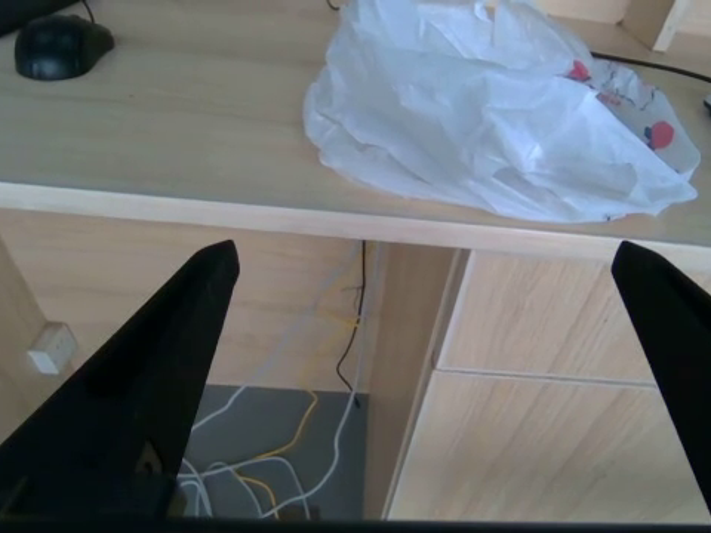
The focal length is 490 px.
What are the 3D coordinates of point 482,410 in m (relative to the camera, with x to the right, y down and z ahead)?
(0.115, 0.132, 0.436)

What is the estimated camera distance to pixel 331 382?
1204 mm

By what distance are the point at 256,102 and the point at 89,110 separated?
11.8cm

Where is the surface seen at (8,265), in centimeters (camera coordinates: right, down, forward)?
(-63.9, -0.1, 95.1)

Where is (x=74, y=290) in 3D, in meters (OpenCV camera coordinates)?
(-0.562, 0.050, 1.025)

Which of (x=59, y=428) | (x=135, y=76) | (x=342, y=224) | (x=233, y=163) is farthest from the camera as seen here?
(x=135, y=76)

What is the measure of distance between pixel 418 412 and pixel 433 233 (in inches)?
8.58

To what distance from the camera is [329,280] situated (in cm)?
97.2

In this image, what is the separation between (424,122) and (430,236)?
0.075 metres

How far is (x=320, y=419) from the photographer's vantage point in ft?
3.845

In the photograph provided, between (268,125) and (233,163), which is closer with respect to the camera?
(233,163)

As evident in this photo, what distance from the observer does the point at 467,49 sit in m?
0.456

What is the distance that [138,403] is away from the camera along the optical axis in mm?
77

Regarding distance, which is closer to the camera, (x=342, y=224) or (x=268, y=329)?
(x=342, y=224)

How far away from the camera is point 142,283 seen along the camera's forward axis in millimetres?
1010

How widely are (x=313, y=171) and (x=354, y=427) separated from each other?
0.940 m

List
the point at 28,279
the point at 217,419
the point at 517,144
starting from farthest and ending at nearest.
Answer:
the point at 217,419 → the point at 28,279 → the point at 517,144

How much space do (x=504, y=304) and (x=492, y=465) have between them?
25.0cm

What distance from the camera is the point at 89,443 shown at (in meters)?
0.070

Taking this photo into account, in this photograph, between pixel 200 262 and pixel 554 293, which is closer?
pixel 200 262

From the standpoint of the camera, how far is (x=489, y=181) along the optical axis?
274 millimetres

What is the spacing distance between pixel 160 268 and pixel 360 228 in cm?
78.1

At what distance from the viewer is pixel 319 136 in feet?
1.113
